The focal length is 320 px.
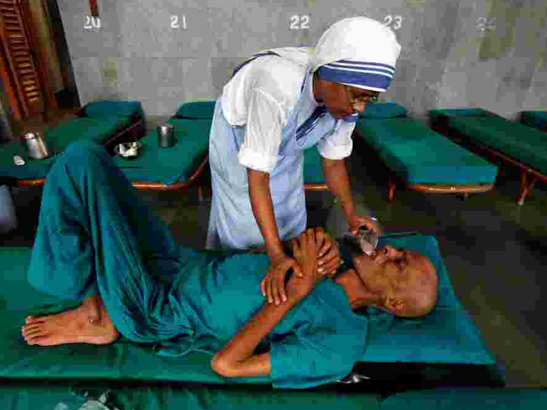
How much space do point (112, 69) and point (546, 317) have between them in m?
4.53

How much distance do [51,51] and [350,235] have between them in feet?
21.9

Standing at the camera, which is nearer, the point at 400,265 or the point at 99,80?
the point at 400,265

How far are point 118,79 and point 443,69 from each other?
3894 mm

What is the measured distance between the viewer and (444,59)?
3759mm

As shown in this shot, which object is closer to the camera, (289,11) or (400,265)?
(400,265)

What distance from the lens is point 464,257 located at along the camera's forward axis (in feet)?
7.17

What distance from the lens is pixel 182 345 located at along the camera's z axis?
118 centimetres

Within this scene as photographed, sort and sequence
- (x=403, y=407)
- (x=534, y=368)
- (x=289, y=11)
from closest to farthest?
(x=403, y=407) → (x=534, y=368) → (x=289, y=11)

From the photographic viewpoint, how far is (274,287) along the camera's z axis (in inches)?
38.3

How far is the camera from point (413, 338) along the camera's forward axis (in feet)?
3.77

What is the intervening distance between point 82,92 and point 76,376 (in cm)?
381

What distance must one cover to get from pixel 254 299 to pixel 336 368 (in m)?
0.35

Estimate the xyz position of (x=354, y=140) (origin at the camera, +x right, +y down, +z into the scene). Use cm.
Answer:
(101, -80, 395)

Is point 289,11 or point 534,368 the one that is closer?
point 534,368

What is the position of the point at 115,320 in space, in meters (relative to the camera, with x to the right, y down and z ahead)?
(-0.55, 0.40, 1.11)

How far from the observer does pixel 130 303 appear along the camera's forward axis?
1.13 metres

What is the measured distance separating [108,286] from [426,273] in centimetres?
111

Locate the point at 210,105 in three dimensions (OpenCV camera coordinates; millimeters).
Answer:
(-748, -1195, 3821)

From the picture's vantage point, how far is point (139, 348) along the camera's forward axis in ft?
3.86

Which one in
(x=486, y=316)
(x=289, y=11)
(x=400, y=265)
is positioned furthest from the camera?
(x=289, y=11)

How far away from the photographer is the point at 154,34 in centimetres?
357

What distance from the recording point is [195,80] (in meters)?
3.84
